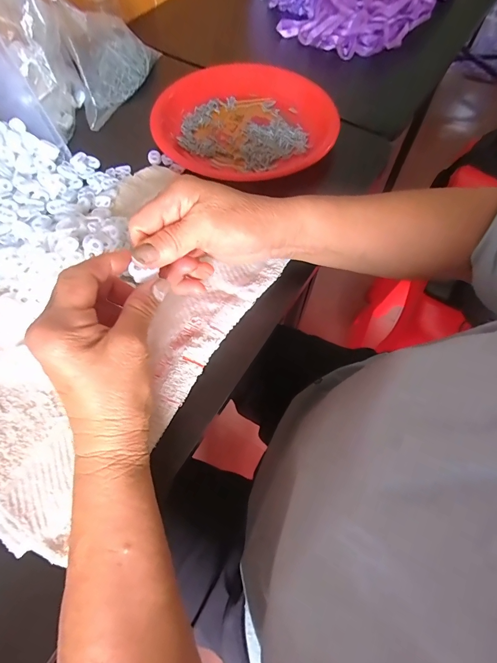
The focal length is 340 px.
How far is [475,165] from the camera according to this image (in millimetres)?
866

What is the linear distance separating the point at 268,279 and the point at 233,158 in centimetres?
18.7

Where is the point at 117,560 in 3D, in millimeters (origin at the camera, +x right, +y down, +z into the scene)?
(-74, 130, 195)

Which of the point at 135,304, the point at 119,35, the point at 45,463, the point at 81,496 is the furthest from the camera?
the point at 119,35

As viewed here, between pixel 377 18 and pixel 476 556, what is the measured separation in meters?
0.702

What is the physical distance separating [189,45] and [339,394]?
88.6 cm

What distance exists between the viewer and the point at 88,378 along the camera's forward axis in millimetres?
203

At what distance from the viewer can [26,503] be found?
0.820 ft

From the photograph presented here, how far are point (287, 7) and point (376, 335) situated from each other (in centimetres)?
81.3

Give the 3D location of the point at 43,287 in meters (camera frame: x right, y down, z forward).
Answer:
(-0.187, -0.040, 0.312)

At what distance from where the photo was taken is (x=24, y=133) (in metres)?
0.395

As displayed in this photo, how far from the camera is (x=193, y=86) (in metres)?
0.479

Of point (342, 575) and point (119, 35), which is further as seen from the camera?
point (119, 35)

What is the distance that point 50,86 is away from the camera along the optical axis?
1.287 feet

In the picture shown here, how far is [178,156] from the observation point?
39.6cm

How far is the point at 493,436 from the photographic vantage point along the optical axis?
0.587ft

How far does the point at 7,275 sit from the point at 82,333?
0.195 m

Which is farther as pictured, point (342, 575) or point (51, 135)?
point (51, 135)

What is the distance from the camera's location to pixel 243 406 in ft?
2.073

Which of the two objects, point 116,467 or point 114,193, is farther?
point 114,193

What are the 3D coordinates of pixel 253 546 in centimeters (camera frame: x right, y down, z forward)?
(0.4, 20.8, 33.2)

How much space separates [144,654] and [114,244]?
1.029ft

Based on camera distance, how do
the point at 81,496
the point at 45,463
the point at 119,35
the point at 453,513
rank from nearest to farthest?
the point at 453,513 → the point at 81,496 → the point at 45,463 → the point at 119,35
